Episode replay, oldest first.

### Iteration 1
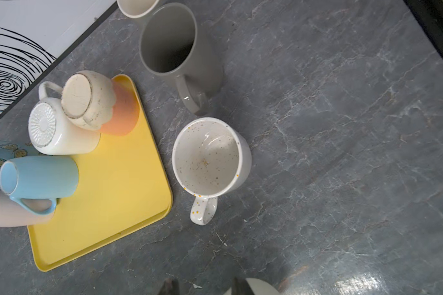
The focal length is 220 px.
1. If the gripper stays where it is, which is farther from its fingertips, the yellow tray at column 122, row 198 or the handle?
yellow tray

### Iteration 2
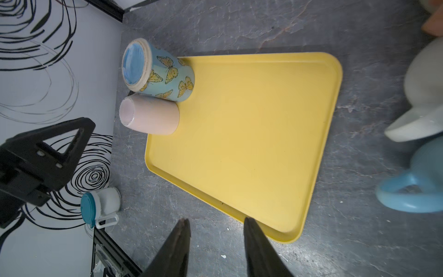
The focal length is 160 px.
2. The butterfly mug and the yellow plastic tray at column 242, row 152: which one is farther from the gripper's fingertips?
butterfly mug
